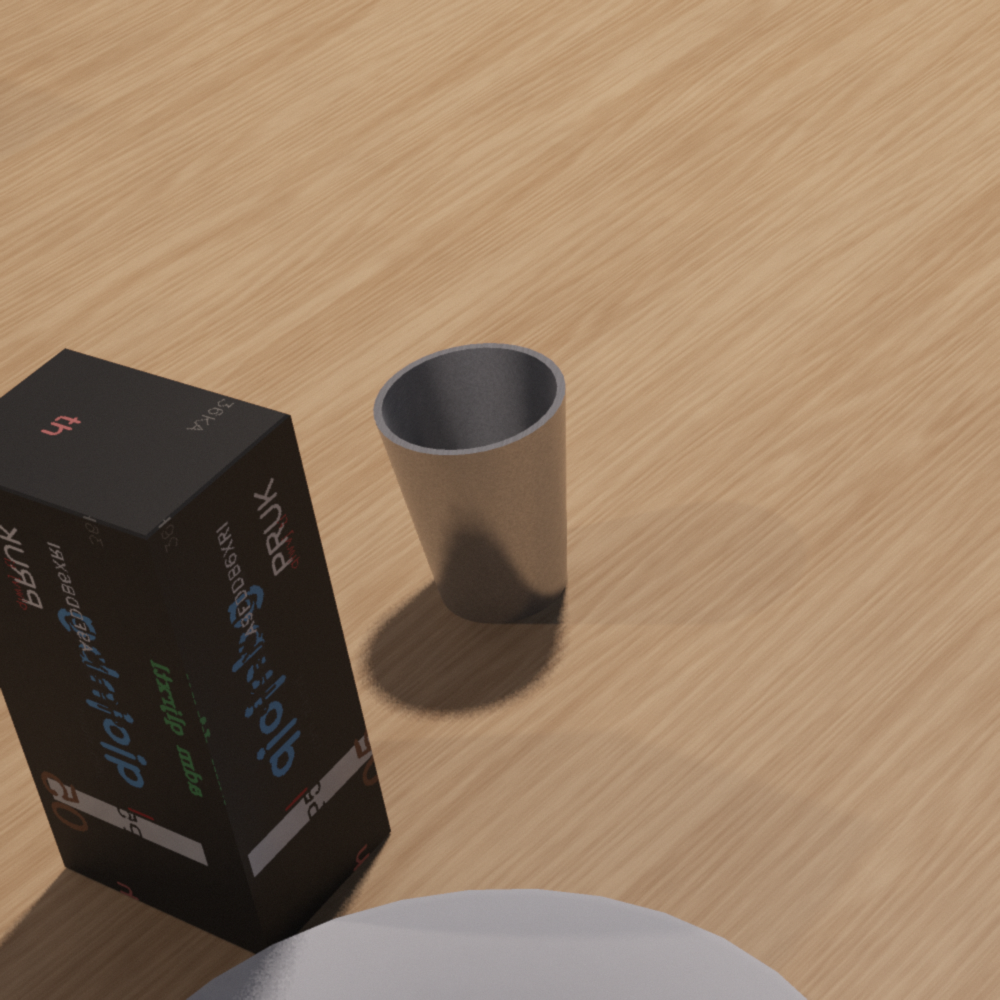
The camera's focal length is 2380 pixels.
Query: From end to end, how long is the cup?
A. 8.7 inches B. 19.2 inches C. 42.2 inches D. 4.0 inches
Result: D. 4.0 inches
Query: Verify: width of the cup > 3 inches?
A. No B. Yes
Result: A. No
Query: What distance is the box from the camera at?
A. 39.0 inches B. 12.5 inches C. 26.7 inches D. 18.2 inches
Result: C. 26.7 inches
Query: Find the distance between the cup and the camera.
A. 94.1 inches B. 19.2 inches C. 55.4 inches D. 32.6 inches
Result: D. 32.6 inches
